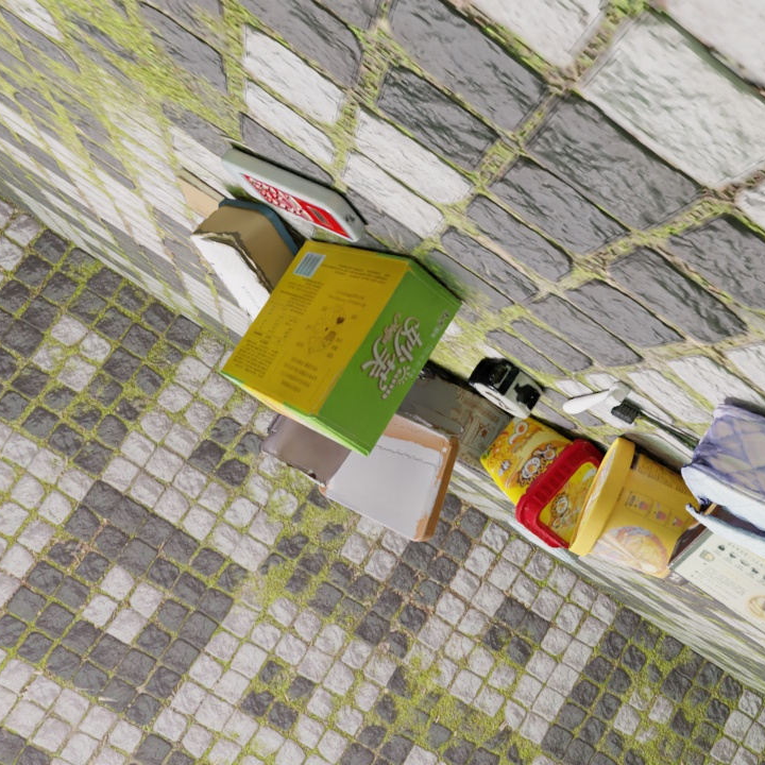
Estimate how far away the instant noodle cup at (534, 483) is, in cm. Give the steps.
Opposite edges: (480, 456), (587, 500)
Physical span ≈ 13.0 cm
Span in the image = sqrt((587 - 480)^2 + (500 - 456)^2) = 116 px
Focal length ≈ 970 px
Depth = focal length * physical span / span in the image = 970 * 13.0 / 116 = 108.7 cm
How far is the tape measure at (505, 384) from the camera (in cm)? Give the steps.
Opposite edges: (476, 365), (534, 408)
Physical span ≈ 7.1 cm
Span in the image = sqrt((534 - 476)^2 + (408 - 365)^2) = 72 px
Depth = focal length * physical span / span in the image = 970 * 7.1 / 72 = 95.7 cm
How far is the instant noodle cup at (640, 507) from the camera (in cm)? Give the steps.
Opposite edges: (623, 437), (579, 556)
Physical span ≈ 12.1 cm
Span in the image = sqrt((623 - 579)^2 + (556 - 437)^2) = 127 px
Depth = focal length * physical span / span in the image = 970 * 12.1 / 127 = 92.4 cm
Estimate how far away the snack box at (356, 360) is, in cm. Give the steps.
Opposite edges: (396, 255), (293, 420)
Physical span ≈ 17.4 cm
Span in the image = sqrt((396 - 293)^2 + (420 - 255)^2) = 195 px
Depth = focal length * physical span / span in the image = 970 * 17.4 / 195 = 86.6 cm
